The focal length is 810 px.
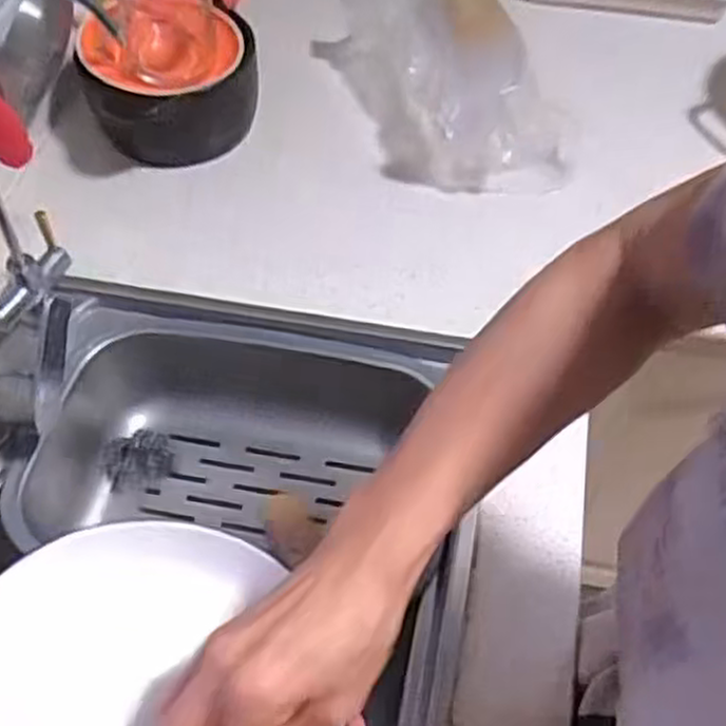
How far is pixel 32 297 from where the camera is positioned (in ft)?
2.300

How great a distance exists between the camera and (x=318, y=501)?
2.389 ft

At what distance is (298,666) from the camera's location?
1.060ft

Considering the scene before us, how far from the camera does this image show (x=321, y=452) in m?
0.755

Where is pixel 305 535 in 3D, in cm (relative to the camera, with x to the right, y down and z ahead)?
(-4.9, 15.5, 70.2)

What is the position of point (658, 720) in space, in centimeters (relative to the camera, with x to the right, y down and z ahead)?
(11.9, 14.4, 30.9)

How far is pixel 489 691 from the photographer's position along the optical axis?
1.708ft

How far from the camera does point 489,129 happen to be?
0.827m

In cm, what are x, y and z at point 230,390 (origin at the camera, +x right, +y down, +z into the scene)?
(-12.3, 3.1, 76.5)

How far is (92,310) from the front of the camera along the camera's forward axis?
724 millimetres

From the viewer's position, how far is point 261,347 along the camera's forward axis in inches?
28.37

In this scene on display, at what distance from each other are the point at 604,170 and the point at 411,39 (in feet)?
0.841

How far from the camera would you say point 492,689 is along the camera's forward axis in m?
0.521

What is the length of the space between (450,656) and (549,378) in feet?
0.787
